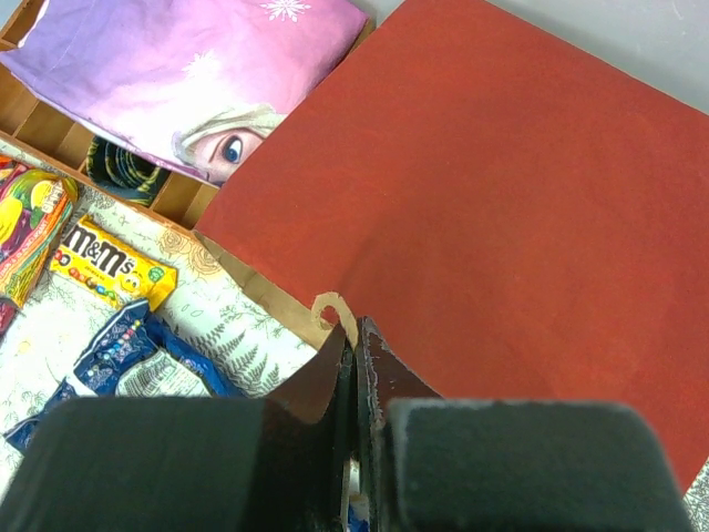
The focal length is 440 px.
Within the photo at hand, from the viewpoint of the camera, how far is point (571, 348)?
0.741ft

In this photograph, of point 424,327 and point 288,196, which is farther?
point 288,196

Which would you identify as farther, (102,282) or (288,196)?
(102,282)

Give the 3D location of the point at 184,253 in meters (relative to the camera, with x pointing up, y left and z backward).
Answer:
(0.017, 0.169, -0.421)

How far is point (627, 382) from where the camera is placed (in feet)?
0.732

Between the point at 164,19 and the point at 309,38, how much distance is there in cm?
13.5

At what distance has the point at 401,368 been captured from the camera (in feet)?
0.309

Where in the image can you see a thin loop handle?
(330, 310)

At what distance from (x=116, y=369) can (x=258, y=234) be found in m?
0.244

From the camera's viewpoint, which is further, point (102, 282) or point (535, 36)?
point (102, 282)

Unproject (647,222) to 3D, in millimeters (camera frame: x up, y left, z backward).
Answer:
(28, -165, -245)

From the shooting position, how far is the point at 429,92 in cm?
27.8

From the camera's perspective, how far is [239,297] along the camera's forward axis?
0.405m

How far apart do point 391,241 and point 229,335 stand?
226 mm

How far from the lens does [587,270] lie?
0.776ft

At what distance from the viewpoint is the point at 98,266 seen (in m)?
0.405

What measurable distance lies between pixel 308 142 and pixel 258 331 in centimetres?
19.9

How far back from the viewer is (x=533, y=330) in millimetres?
225
